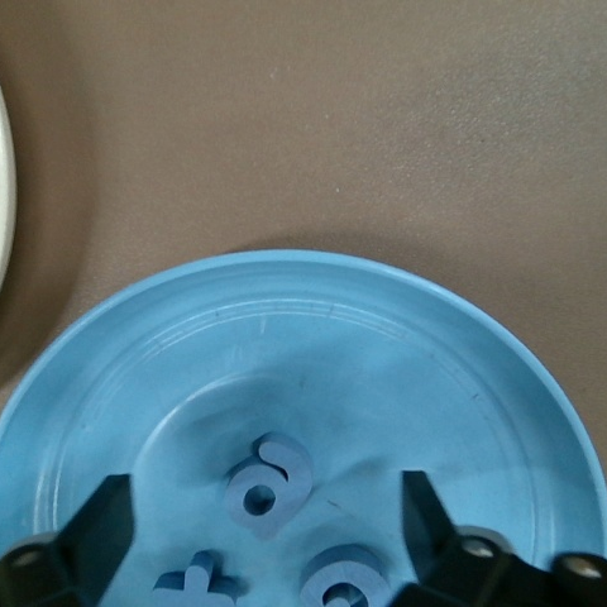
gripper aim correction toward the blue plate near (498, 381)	right by 7.3 cm, up by 3.8 cm
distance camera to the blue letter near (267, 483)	16.3 cm
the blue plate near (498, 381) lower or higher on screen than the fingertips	higher
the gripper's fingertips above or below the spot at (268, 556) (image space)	above
